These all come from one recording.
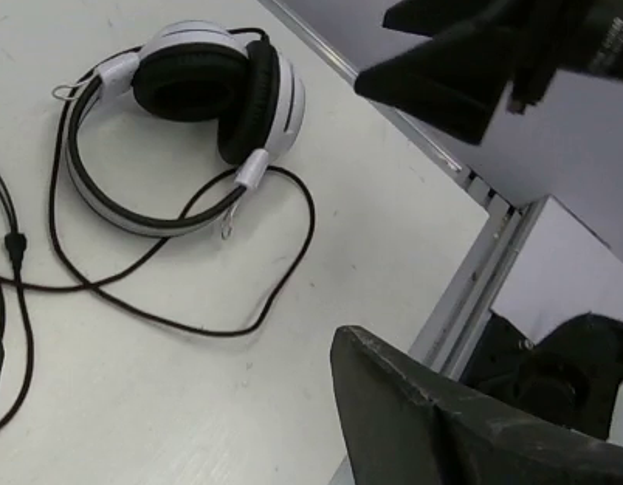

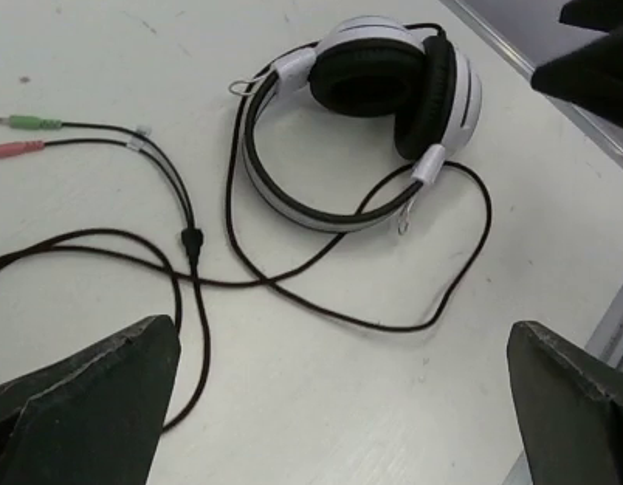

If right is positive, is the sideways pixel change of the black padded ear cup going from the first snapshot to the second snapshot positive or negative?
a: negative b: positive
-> b: positive
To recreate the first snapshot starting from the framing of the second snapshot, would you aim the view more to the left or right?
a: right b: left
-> a: right
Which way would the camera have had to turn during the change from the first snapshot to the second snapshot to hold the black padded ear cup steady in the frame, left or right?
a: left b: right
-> b: right
